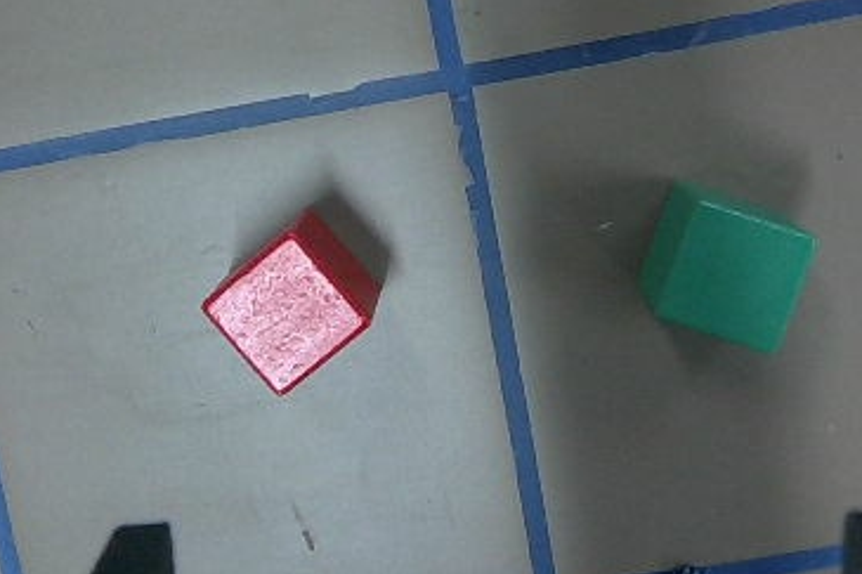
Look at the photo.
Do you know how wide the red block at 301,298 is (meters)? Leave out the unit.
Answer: 0.063
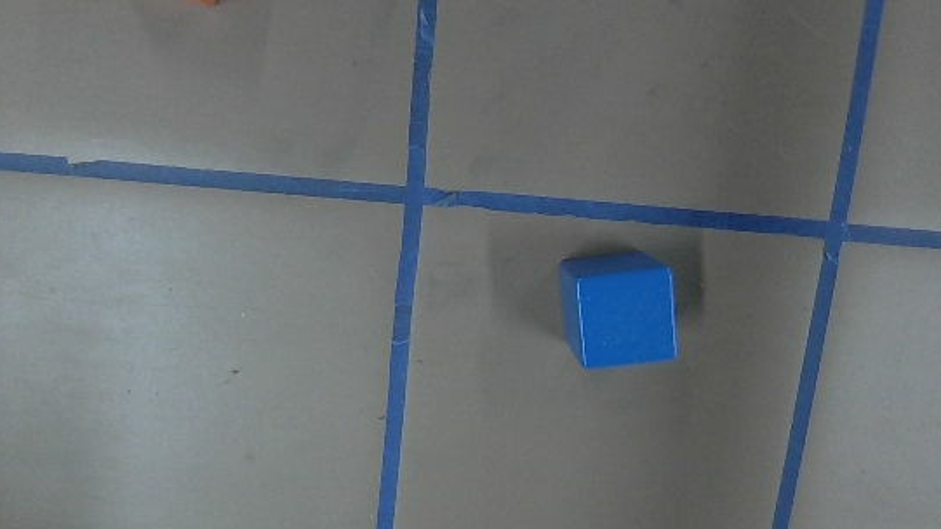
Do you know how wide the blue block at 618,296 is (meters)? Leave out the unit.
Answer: 0.057
